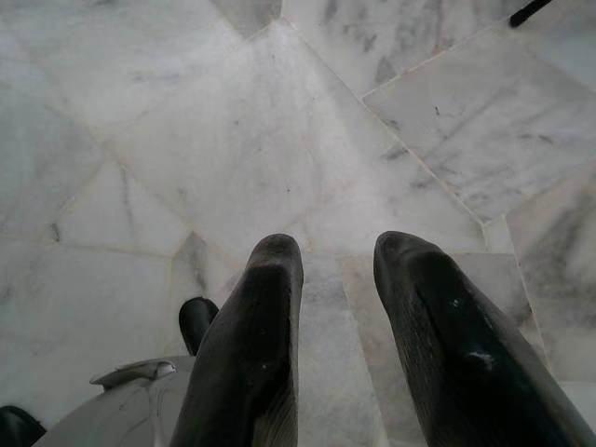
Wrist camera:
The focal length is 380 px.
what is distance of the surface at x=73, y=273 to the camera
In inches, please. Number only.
25.0
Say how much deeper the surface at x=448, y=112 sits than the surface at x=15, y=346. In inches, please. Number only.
4.4
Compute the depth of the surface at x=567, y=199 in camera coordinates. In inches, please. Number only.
28.5
